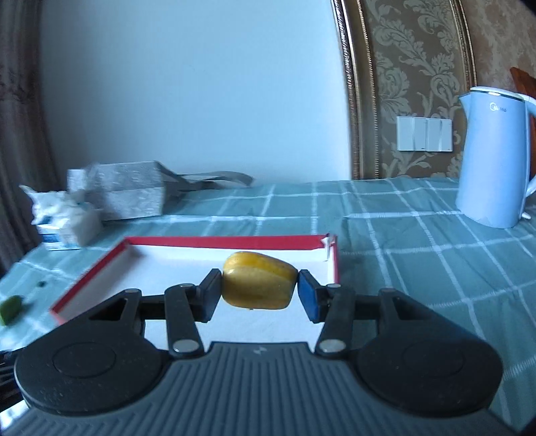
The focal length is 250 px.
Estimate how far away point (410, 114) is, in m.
0.510
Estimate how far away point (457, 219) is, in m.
0.328
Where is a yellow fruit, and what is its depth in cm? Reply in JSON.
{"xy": [258, 280], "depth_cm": 12.7}
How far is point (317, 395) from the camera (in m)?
0.040
